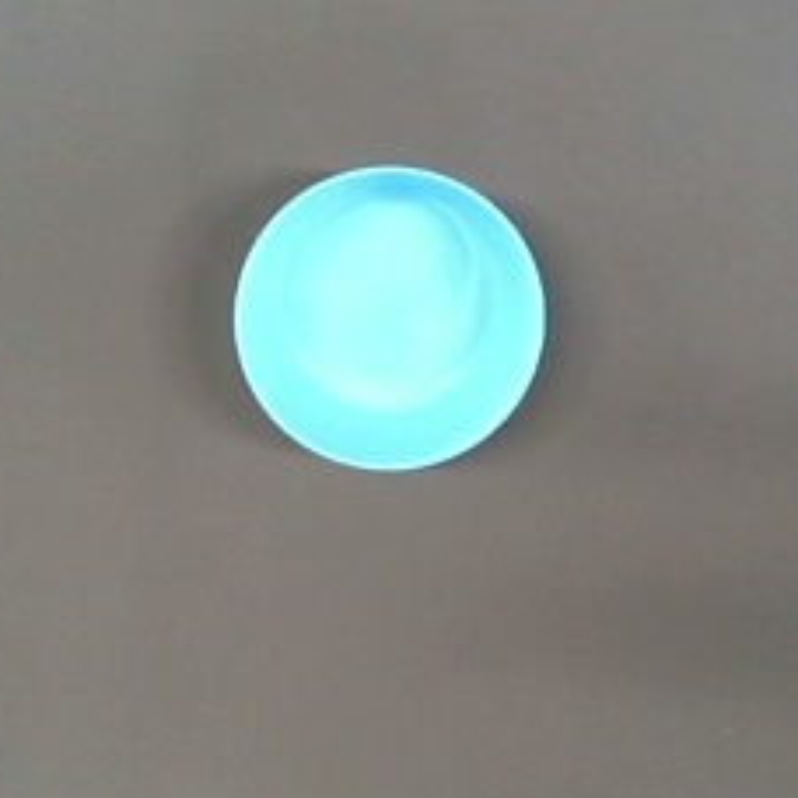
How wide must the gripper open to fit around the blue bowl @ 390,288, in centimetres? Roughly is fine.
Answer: Probably around 12 centimetres.
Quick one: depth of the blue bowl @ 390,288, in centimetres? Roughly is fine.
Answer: Close to 56 centimetres.
